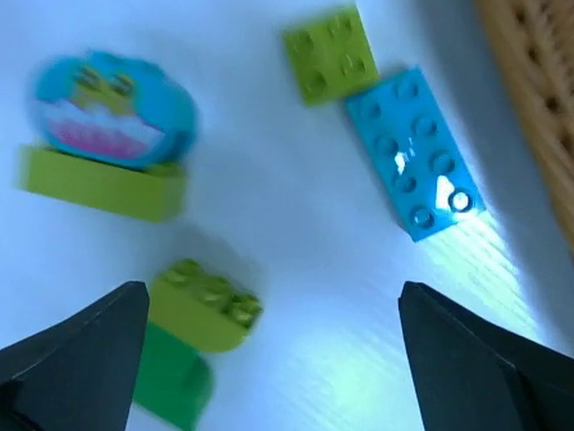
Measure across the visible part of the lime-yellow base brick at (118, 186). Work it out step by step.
Physical span ≈ 6.7 cm
Endpoints: (21, 174), (183, 195)
Span in pixels = √((183 - 21)² + (195 - 174)²) = 163 px
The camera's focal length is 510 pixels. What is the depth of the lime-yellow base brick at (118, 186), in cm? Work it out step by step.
Distance from the camera = focal length · physical span / span in pixels = 510 · 6.7 / 163 = 21.0 cm
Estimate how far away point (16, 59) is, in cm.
23.4
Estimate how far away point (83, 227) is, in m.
0.243
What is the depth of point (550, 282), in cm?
21.7
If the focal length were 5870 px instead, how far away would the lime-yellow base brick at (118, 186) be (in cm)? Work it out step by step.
Distance from the camera = focal length · physical span / span in pixels = 5870 · 6.7 / 163 = 241.3 cm
